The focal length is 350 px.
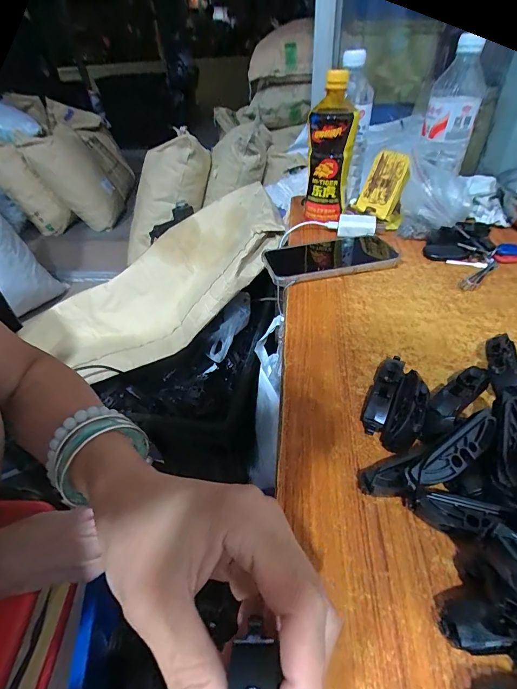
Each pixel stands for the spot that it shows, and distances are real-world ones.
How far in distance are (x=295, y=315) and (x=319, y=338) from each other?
0.04 meters

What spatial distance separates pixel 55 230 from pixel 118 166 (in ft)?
2.37

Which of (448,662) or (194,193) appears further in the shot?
(194,193)

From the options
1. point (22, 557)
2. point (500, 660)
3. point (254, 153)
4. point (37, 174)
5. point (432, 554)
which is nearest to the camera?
point (500, 660)

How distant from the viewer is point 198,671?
0.369 feet

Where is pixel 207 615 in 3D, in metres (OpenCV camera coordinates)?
(-0.069, 0.366, 0.469)

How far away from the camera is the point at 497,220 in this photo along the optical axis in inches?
20.00

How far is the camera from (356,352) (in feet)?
1.09

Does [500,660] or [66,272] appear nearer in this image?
[500,660]

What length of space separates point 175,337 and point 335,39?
2.987 feet

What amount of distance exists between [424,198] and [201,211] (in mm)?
530

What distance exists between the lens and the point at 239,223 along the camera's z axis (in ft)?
2.62

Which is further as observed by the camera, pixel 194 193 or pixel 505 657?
pixel 194 193

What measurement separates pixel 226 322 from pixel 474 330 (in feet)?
1.89

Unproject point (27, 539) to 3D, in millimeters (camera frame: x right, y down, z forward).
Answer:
(-248, 209, 374)

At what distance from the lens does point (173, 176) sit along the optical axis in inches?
53.50

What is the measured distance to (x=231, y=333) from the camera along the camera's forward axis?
33.12 inches

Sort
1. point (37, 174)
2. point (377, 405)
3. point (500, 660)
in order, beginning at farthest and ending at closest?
point (37, 174) > point (377, 405) > point (500, 660)

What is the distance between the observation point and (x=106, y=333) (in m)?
0.80

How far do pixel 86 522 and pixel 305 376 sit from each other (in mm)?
304

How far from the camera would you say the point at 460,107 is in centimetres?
46.7

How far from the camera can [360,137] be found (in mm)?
540

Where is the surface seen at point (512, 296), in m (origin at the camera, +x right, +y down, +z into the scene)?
(0.283, -0.054, 0.388)
